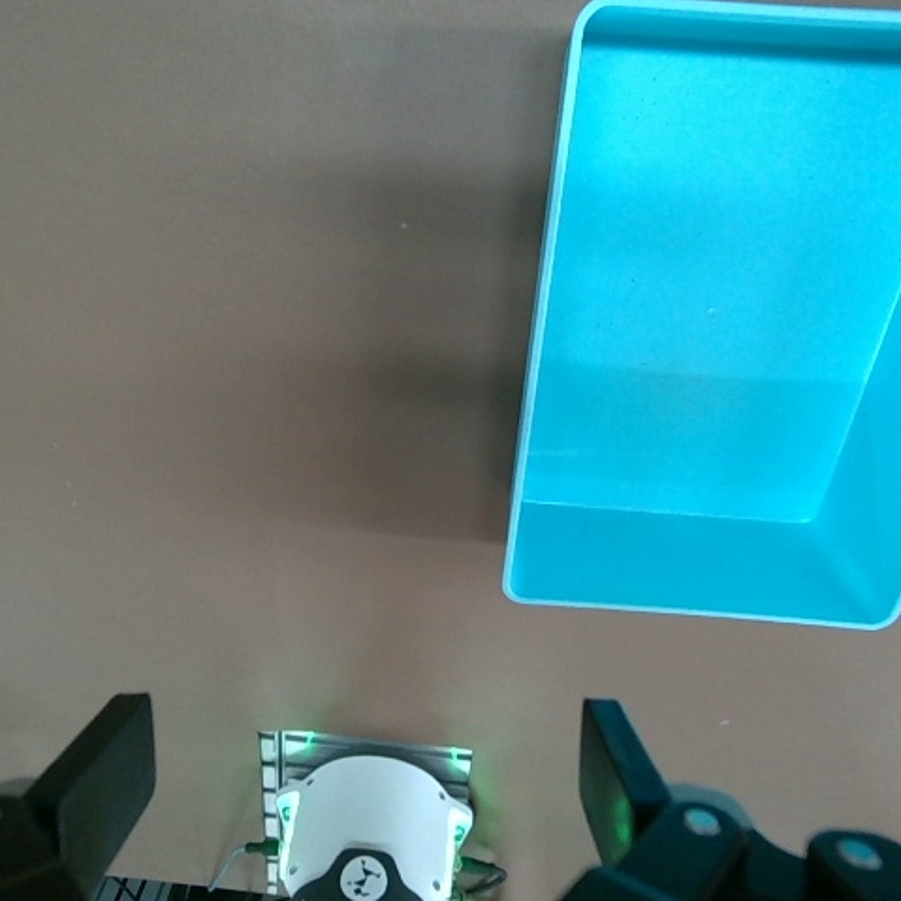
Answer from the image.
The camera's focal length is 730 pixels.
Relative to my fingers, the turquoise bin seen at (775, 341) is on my right.
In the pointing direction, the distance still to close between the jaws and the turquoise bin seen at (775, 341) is 30.8 centimetres.
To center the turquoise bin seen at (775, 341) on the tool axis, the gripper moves 23.9 centimetres to the right and 9.5 centimetres up.
